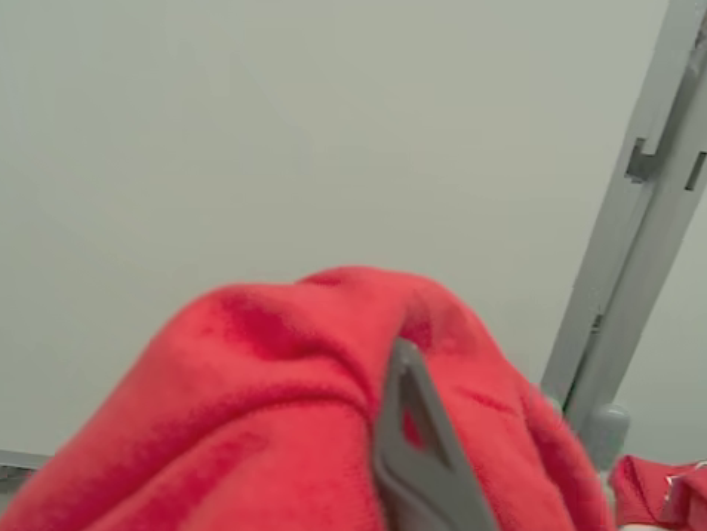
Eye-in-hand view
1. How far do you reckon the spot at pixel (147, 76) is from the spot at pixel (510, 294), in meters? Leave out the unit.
0.369
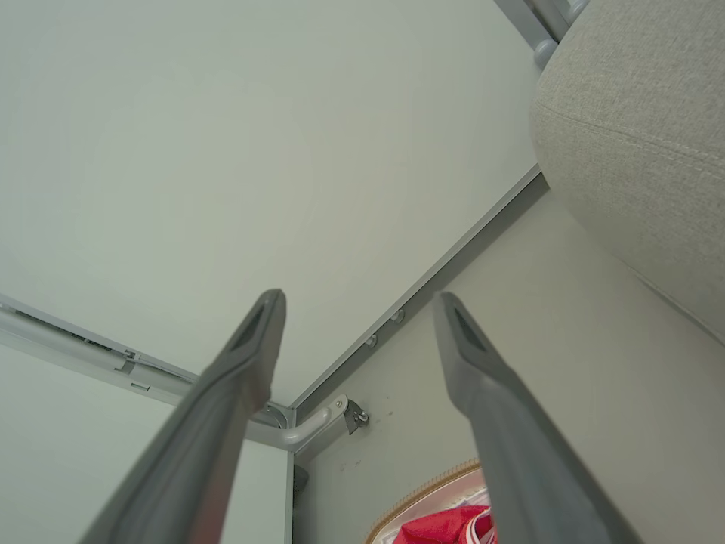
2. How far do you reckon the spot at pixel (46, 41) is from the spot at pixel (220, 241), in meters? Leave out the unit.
0.390
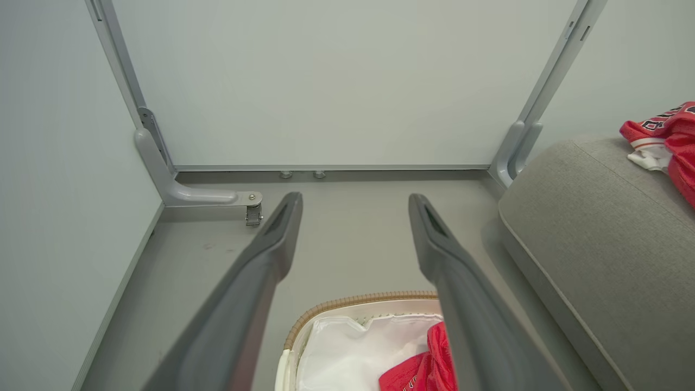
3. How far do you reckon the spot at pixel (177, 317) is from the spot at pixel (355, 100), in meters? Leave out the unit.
0.586
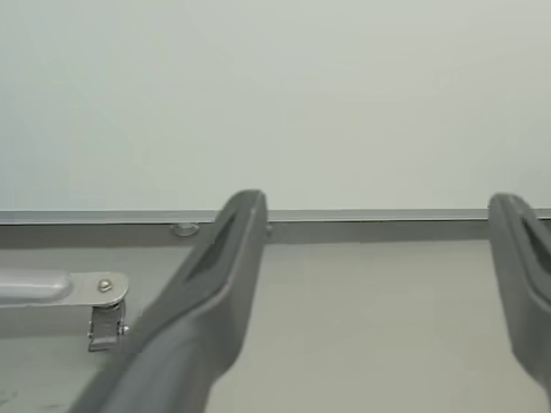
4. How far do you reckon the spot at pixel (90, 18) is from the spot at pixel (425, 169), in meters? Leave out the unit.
0.434
